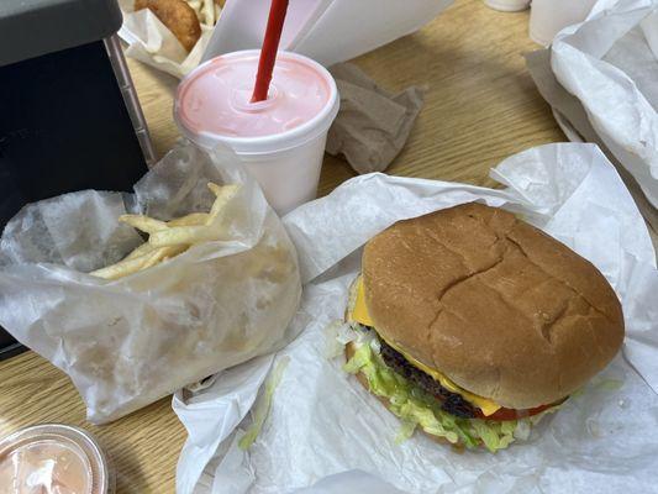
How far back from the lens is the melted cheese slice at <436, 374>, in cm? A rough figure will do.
42 centimeters

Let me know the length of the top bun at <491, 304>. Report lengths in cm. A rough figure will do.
11 centimeters

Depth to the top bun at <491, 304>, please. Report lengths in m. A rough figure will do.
0.41 meters

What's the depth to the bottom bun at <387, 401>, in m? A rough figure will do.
0.43 meters

